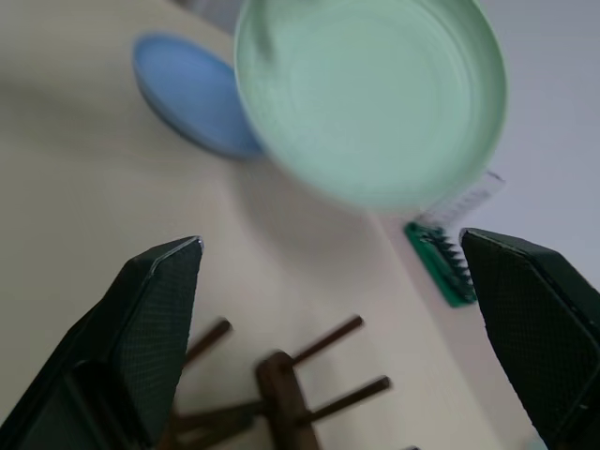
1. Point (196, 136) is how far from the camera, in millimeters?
373 millimeters
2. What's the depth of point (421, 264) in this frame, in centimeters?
57.9 centimeters
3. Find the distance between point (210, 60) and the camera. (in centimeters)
48.3 centimeters
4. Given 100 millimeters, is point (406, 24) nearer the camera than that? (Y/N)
N
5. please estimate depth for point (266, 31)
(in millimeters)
268 millimeters
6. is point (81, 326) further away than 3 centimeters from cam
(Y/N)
Y
